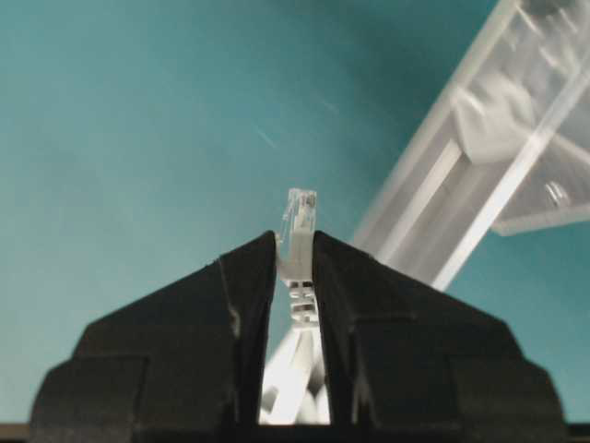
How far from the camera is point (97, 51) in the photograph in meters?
0.249

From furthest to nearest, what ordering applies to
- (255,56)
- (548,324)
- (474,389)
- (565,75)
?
(255,56) → (548,324) → (565,75) → (474,389)

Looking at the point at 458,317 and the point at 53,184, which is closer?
the point at 458,317

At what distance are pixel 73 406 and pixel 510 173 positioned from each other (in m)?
0.146

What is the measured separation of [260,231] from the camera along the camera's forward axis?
0.746 ft

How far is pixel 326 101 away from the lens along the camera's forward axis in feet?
0.723

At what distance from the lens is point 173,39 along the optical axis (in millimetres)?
239

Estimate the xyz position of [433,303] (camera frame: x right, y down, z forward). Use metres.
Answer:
(0.022, 0.011, 0.092)

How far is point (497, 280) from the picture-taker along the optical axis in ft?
0.667

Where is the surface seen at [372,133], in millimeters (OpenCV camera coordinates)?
(29, -35, 215)

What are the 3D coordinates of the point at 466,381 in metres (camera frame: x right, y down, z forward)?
(0.021, 0.018, 0.073)

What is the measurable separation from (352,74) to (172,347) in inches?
6.34

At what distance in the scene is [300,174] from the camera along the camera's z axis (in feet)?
0.731

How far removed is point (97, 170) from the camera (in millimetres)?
249

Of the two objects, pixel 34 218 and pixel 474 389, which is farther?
pixel 34 218

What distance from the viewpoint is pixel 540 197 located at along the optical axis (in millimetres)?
181

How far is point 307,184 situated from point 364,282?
0.399ft

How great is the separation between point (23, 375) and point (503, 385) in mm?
240

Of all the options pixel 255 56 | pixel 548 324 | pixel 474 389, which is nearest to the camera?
pixel 474 389

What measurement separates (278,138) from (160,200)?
0.055 m

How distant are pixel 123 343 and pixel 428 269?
125 millimetres

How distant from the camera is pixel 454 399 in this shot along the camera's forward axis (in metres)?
0.071

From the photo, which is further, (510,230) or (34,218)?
(34,218)
